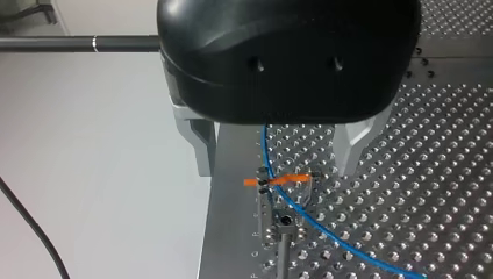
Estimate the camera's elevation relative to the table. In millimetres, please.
303 mm
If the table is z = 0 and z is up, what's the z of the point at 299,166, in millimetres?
0 mm
